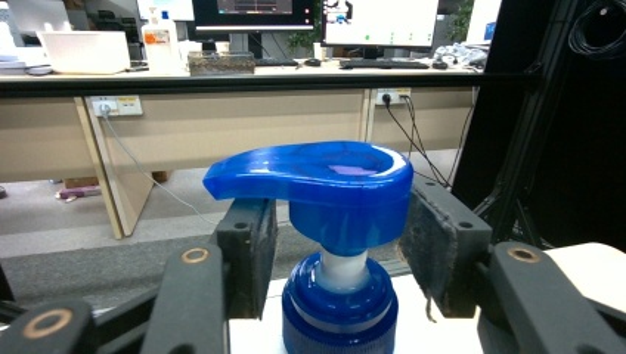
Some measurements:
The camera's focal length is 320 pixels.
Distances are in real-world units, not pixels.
Question: Tell me how far it is between the point at (465, 15) and the point at (594, 99).
Answer: About 398 centimetres apart.

Question: If I'm looking through this camera, how far away is the point at (61, 154)?
Answer: 131 centimetres from the camera.

Question: For the point at (594, 99) and the point at (143, 73), whose distance to the camera is larger?
Answer: The point at (143, 73), by depth.

Question: Is the point at (366, 55) farther from the camera than the point at (465, 15), or is it the other way around?
Answer: The point at (465, 15) is further away.

Question: How far away does the point at (40, 267) sit from the point where this was shot?
Answer: It's about 134 centimetres away.

